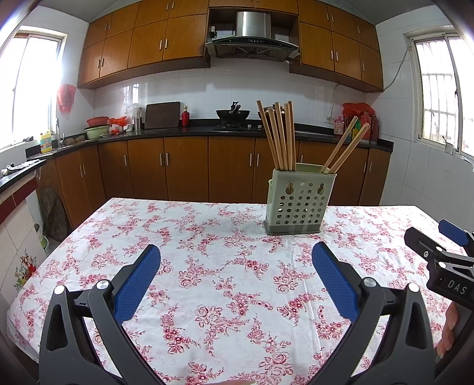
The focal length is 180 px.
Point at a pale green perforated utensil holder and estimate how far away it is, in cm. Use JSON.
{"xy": [300, 194], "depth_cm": 33.7}
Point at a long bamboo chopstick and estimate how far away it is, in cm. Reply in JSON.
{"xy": [272, 147], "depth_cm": 29.5}
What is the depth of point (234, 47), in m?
1.306
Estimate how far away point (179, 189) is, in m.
1.542
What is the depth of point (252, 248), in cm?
33.1
